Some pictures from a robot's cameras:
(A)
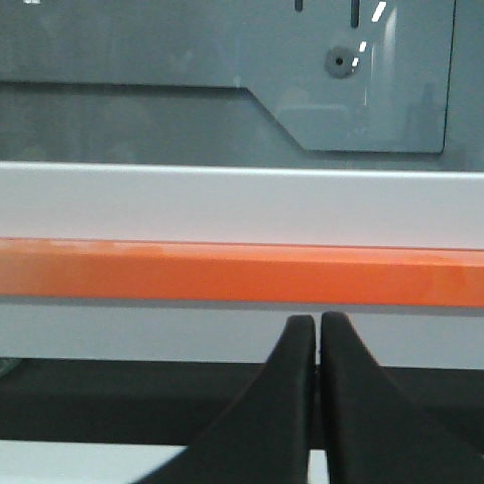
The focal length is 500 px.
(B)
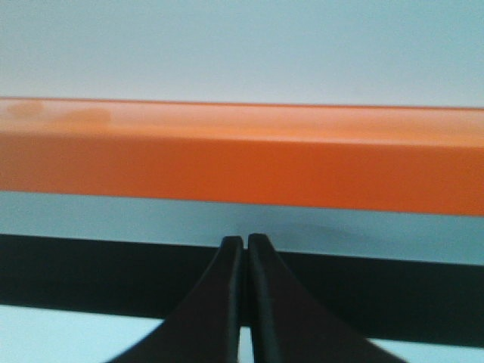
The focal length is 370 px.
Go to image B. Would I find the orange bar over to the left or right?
right
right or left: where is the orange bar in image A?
left
